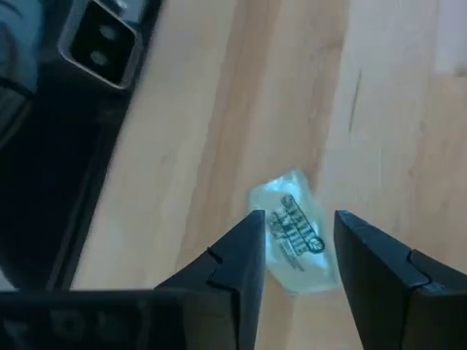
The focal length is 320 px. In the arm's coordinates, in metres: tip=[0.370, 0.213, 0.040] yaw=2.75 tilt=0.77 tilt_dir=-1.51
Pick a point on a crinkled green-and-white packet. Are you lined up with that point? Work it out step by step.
Crinkled green-and-white packet: pixel (299, 253)
Spot straight below the gripper: (336, 240)
Gap right in the image ≈ -0.016 m
Gap up in the image ≈ -0.006 m
Image right, in the arm's axes = (cos(yaw), sin(yaw)) = (cos(2.75), sin(2.75)) = (-0.924, 0.382)
Image up, in the arm's axes = (-sin(yaw), cos(yaw)) = (-0.382, -0.924)
Move = gap right * image right + gap up * image up = -0.016 * (-0.924, 0.382) + (-0.006) * (-0.382, -0.924) = (0.017, -0.001) m
Target = tip + move = (0.370, 0.213) + (0.017, -0.001) = (0.387, 0.212) m
Distance to move = sqrt(0.017^2 + (-0.001)^2) = 0.017 m
Lined up (within 0.02 m)? 0.017 < 0.02, so yes
